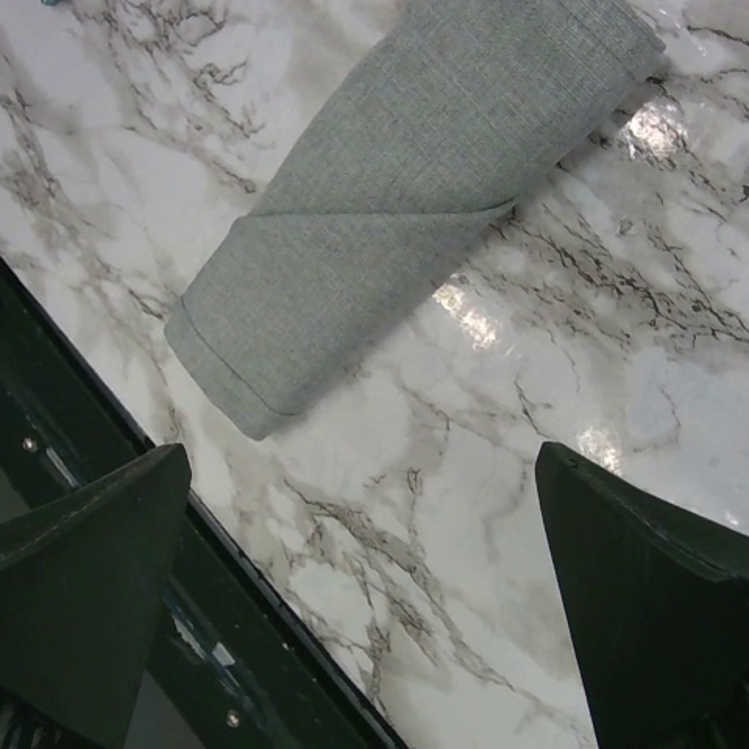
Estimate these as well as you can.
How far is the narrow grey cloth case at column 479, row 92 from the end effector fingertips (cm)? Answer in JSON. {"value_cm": 15.5}
